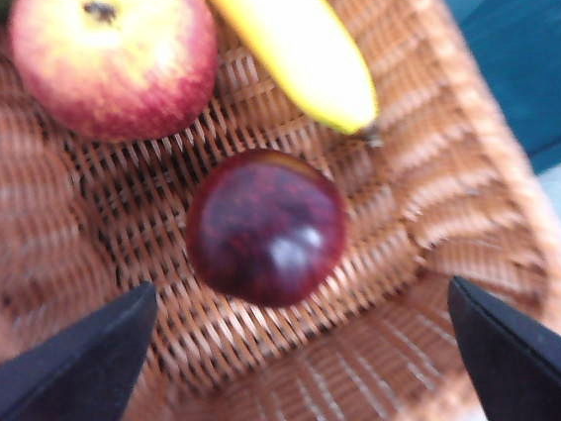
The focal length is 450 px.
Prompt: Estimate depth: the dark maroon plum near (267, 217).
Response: 15.2 cm.

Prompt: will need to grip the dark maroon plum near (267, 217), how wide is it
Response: 5.7 cm.

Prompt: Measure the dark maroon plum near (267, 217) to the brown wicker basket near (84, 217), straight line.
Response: 9.4 cm.

